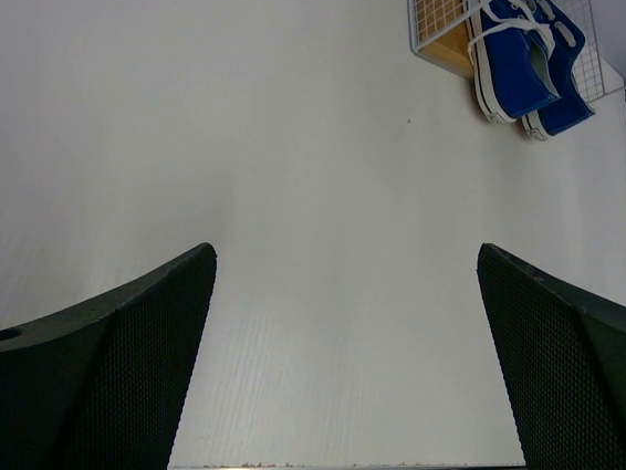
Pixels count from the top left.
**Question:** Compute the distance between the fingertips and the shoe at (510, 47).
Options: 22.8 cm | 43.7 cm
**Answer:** 43.7 cm

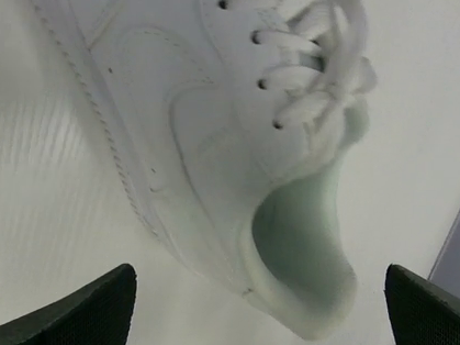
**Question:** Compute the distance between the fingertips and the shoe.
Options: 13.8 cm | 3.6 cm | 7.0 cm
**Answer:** 7.0 cm

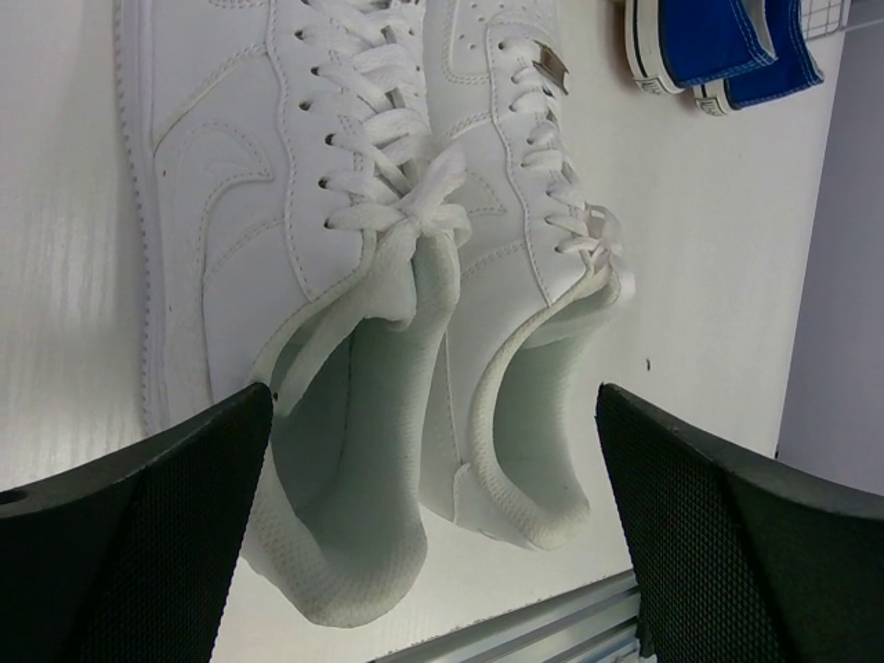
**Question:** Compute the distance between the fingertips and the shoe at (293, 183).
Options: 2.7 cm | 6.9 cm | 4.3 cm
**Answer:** 6.9 cm

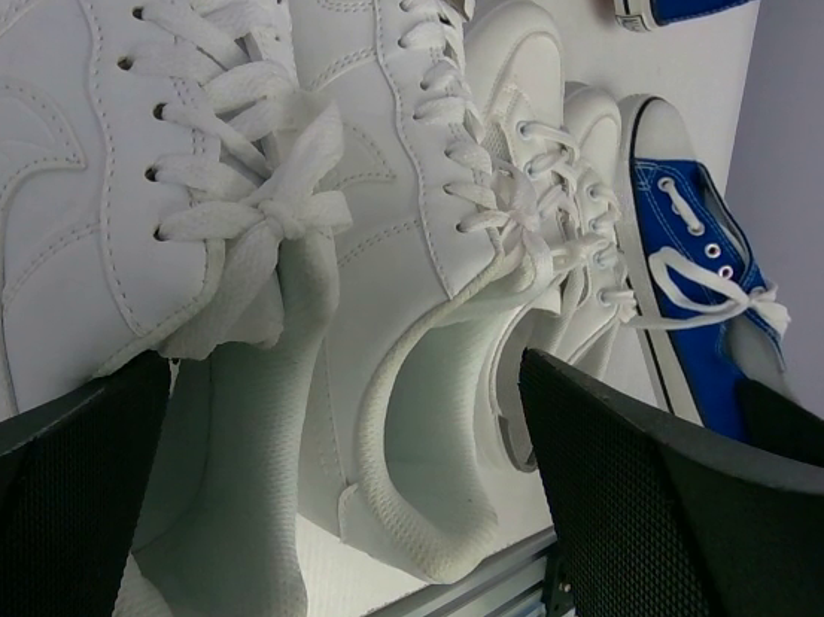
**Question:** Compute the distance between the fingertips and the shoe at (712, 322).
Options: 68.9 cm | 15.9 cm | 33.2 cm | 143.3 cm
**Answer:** 33.2 cm

